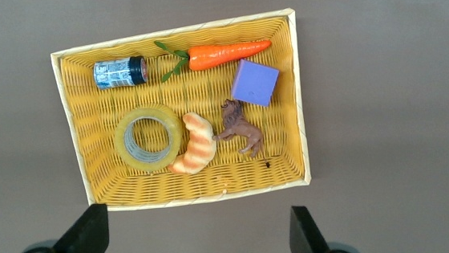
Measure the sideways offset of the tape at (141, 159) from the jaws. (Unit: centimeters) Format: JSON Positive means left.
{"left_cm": 12.6}
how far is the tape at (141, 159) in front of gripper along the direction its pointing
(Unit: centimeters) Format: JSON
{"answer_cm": 36.6}
